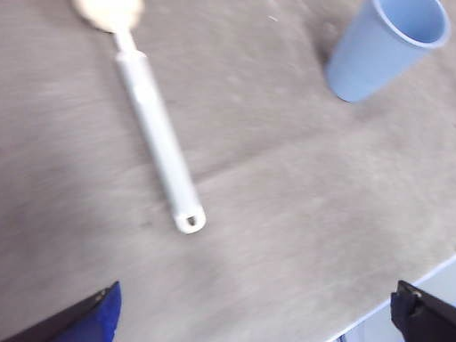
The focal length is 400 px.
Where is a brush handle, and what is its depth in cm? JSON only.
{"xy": [190, 217], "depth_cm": 33.0}
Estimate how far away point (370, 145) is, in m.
0.432
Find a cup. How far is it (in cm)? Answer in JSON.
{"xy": [391, 33], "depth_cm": 33.6}
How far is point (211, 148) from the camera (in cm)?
36.3
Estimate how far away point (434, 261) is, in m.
0.412
